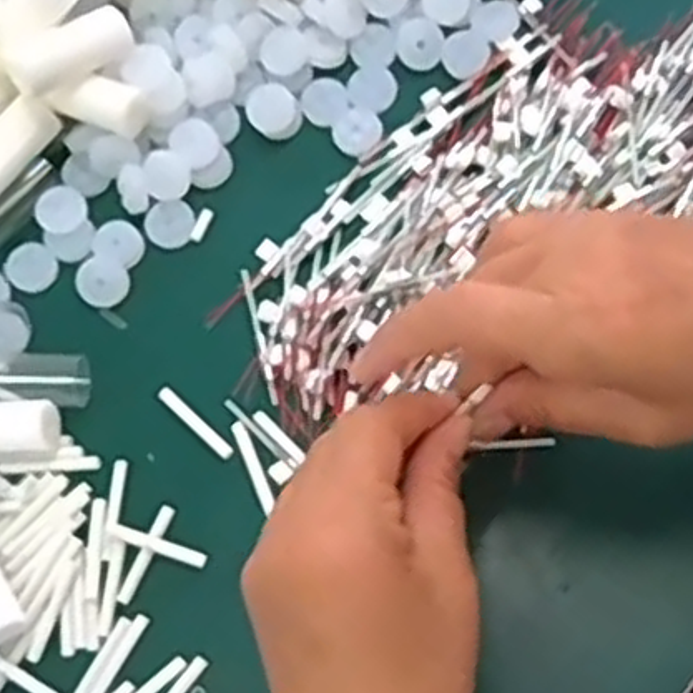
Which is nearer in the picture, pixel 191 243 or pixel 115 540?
pixel 115 540

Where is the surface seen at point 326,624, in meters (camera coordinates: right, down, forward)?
(-0.005, 0.075, 0.278)

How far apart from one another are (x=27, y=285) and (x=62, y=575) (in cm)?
13.0

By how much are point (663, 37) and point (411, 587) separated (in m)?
0.287

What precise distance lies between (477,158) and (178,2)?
0.155 m

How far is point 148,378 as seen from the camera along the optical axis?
437 millimetres

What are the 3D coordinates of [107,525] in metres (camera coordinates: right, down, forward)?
(-0.094, 0.071, 0.412)

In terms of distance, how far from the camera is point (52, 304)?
1.496 feet

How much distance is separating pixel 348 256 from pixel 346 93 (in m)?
0.082

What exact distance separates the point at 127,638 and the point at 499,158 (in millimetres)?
242

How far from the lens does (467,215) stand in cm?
42.3

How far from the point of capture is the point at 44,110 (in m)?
0.455

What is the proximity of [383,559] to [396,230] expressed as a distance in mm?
186

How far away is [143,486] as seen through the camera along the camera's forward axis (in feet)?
1.374

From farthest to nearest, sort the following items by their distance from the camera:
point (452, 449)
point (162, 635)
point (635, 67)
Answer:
1. point (635, 67)
2. point (162, 635)
3. point (452, 449)

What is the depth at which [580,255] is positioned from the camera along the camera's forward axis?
0.953ft

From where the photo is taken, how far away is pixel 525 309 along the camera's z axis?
11.23 inches

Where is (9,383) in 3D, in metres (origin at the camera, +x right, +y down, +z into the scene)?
(-0.136, 0.015, 0.433)

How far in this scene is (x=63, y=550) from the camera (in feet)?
1.347

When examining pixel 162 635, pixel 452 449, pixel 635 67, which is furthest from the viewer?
pixel 635 67

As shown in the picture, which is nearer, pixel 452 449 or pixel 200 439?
pixel 452 449

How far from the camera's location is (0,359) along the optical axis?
44.5 centimetres
